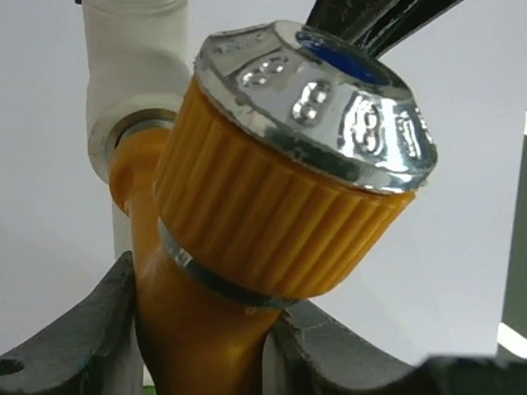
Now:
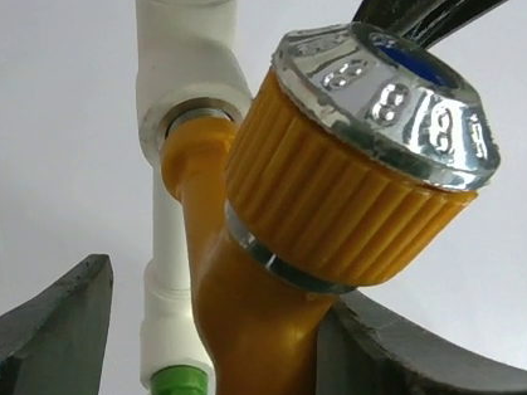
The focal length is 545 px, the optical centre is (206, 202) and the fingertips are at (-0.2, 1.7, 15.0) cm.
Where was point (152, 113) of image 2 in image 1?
[100, 127]
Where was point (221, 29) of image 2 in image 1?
[171, 39]
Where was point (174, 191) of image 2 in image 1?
[122, 206]
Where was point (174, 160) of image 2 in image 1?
[120, 174]
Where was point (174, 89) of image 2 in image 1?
[121, 101]
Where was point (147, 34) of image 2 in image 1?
[95, 45]
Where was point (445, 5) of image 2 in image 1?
[393, 12]
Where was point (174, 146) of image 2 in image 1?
[119, 159]
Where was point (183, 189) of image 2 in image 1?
[130, 203]
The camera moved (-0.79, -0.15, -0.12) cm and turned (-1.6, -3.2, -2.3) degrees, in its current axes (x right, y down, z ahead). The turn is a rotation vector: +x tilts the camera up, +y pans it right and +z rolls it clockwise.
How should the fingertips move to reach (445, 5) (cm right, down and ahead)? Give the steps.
Match in image 1: (393, 12)
Lens distortion: small
Corrected for the turn = (393, 12) rotated by (1.6, 3.2, 2.3) degrees = (438, -1)
Disparity in x = 438 - 445 = -7 px, too small to triangulate
Depth by eye ~ 14.2 cm
Right of the camera = (x - centre x) * depth / focal length = (445 - 206) * 14.2 / 545 = 6.2 cm
Down from the camera = (y - centre y) * depth / focal length = (5 - 202) * 14.2 / 545 = -5.1 cm
Offset = (right, down, depth) - fingertips = (6.2, -5.1, 14.2) - (-0.2, 1.7, 15.0) = (6.4, -6.8, -0.8) cm
Would the fingertips close on that exact spot? no
